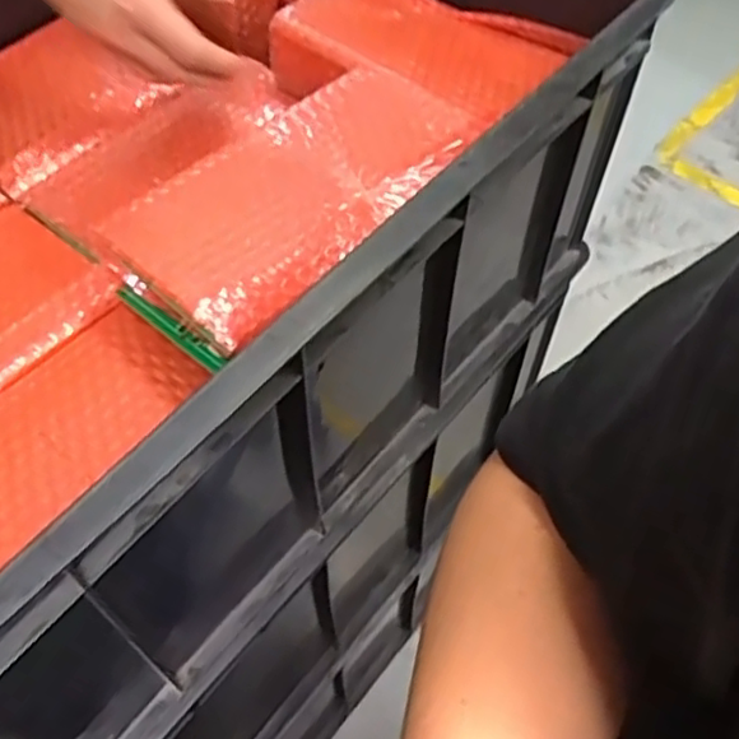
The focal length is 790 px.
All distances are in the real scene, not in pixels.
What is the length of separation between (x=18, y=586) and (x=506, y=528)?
6.73 inches

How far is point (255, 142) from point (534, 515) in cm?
26.8

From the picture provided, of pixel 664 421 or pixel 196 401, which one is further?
pixel 196 401

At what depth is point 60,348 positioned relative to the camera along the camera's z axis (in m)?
0.432

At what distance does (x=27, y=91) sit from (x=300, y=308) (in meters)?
0.333

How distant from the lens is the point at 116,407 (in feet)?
1.320

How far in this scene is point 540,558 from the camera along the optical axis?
0.283 metres

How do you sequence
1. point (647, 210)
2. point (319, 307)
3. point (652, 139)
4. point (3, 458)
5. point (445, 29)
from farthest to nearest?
point (652, 139)
point (647, 210)
point (445, 29)
point (3, 458)
point (319, 307)

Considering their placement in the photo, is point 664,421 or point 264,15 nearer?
point 664,421

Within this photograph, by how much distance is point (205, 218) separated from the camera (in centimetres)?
40.4

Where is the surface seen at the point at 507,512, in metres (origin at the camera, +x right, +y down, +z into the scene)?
(0.052, 0.054, 0.299)

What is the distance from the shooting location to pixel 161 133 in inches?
21.10

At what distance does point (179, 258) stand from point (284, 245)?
0.052 m

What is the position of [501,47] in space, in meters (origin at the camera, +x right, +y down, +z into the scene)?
(0.087, -0.211, 0.520)

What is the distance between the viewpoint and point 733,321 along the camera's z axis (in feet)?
0.659

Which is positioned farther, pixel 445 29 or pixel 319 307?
pixel 445 29

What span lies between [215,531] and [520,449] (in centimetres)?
62.1

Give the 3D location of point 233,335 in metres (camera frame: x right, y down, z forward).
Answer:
(-0.061, -0.015, 0.357)

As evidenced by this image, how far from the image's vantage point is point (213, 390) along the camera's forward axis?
31.2 centimetres

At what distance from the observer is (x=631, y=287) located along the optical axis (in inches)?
52.58

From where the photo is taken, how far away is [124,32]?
1.502 ft

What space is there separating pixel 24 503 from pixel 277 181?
8.04 inches

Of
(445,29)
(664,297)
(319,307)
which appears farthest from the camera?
(445,29)
